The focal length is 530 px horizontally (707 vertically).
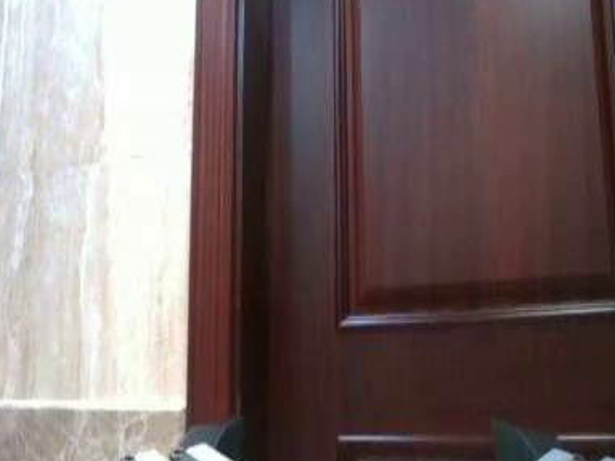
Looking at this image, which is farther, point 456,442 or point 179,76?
point 179,76

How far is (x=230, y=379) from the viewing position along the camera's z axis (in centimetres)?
78.8

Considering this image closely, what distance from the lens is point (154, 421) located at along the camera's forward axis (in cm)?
80.4

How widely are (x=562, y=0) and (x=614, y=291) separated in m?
0.352

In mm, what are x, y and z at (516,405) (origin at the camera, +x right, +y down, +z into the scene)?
(310, 195, 751)

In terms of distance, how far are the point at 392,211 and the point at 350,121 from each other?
141 mm

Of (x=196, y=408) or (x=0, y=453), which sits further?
(x=0, y=453)

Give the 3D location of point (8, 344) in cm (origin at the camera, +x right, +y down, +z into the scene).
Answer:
(-50.7, 14.7, 92.2)

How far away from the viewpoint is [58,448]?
0.847m

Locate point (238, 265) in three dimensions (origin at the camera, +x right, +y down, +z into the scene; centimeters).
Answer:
(-10.6, 4.2, 82.3)

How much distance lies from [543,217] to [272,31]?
0.538m

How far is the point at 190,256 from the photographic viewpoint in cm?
84.1

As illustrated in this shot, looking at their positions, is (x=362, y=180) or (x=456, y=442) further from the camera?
(x=362, y=180)

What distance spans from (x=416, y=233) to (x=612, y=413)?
345 millimetres

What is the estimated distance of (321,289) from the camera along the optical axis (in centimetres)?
87.5

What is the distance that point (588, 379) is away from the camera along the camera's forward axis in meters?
0.727

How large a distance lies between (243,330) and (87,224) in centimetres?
31.7

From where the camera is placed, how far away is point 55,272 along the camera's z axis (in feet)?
3.020

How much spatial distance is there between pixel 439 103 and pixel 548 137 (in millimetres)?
175

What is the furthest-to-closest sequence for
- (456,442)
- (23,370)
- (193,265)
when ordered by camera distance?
(23,370)
(193,265)
(456,442)

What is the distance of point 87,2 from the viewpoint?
999 millimetres

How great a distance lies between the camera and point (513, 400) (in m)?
0.755

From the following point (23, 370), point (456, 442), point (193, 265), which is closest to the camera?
point (456, 442)
